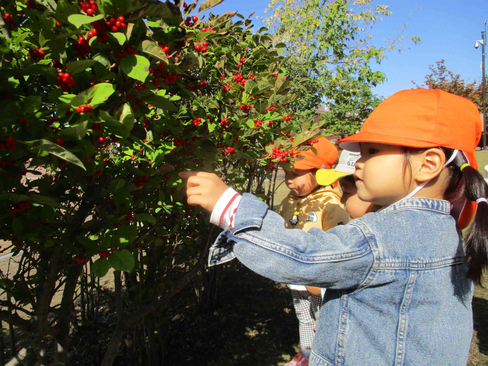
Straight-line distance, the orange hat @ (424, 127) to the spot at pixel (109, 25) (mm)? Return JSON.
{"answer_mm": 490}
Estimate how far from the lens the denim jacket collar is. I need it in mm. Return JSON.
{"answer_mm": 706}
What's the depth to the white chin strap (mm)? Return JSON.
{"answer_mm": 721}
